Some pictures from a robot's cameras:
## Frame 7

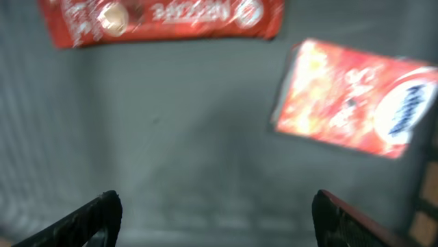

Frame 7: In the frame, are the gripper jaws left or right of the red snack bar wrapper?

right

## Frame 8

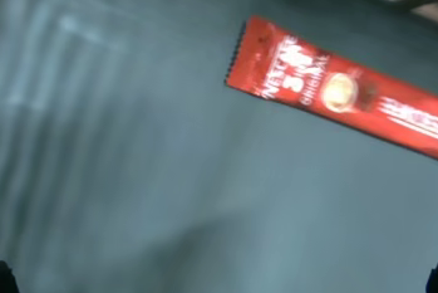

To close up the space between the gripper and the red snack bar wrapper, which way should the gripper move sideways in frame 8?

right

